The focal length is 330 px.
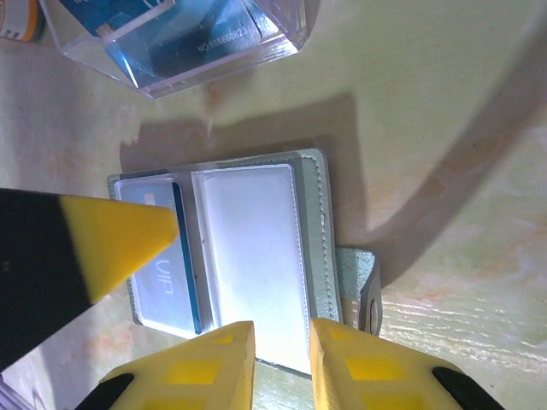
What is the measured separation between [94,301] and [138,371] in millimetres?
48

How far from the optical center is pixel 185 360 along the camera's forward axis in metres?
0.071

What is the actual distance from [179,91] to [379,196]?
0.118m

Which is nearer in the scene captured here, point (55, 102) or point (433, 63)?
point (433, 63)

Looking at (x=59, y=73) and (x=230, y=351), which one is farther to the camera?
(x=59, y=73)

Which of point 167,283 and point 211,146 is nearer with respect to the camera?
point 211,146

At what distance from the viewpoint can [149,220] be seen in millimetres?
121

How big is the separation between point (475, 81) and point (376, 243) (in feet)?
0.209

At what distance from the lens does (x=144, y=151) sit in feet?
0.666

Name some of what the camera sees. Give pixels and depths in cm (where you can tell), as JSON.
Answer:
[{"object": "clear box", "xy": [171, 51]}, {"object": "blue VIP card", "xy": [157, 286], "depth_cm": 19.7}, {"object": "table", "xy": [444, 171], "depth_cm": 11.1}, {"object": "desk", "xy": [444, 120], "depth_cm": 10.8}, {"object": "open card holder", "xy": [256, 256], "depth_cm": 15.4}]

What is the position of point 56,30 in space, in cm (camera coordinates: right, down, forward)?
(-9.8, -7.8, 14.7)

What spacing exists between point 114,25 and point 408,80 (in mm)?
123

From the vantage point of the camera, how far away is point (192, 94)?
17.1 cm

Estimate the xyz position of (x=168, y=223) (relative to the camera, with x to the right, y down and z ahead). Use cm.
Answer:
(-4.1, 0.7, 12.9)

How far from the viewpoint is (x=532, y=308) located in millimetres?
103

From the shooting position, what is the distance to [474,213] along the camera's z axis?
0.107 meters

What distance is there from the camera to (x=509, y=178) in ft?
0.329

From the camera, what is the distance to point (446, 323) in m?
0.119
